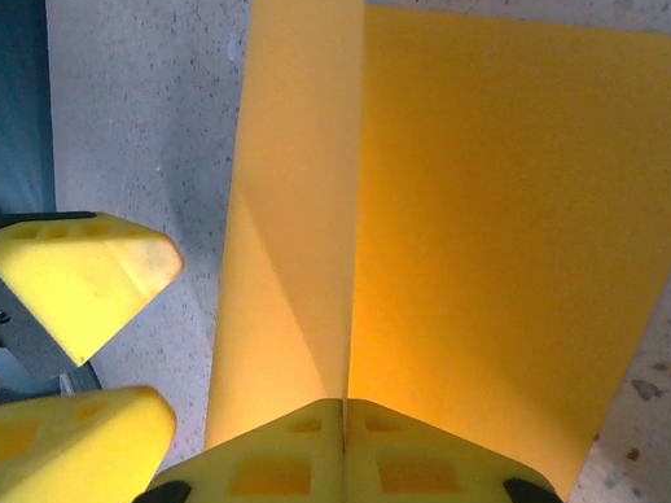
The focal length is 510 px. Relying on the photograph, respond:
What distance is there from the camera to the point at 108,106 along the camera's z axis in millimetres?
346

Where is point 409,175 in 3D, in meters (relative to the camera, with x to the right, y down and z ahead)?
(0.017, -0.017, 0.114)

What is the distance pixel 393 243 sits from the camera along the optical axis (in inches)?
4.68

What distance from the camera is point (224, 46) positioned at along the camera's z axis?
0.19m

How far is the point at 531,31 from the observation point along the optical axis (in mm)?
90

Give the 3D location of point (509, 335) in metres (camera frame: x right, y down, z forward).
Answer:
(0.034, 0.016, 0.098)

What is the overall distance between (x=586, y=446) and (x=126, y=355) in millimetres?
346

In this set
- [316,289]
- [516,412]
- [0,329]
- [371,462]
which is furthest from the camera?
[0,329]

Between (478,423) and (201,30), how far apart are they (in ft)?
0.61

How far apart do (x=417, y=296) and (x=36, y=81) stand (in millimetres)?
614

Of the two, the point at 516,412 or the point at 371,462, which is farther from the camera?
the point at 516,412

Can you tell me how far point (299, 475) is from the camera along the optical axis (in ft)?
0.24

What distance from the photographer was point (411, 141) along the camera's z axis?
0.11m

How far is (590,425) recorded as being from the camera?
8.9 cm

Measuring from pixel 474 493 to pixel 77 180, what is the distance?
48.7cm

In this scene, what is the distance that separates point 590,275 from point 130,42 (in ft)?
0.95

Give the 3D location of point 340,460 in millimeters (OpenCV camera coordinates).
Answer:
(1, 28, 69)

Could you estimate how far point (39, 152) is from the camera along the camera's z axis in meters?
0.59

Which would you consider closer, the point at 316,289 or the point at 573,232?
the point at 573,232

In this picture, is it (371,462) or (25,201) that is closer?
(371,462)

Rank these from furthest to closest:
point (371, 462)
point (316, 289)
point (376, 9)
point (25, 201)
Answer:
point (25, 201) > point (316, 289) > point (376, 9) > point (371, 462)

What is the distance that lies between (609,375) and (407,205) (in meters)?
0.05

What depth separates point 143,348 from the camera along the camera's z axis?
32.9cm
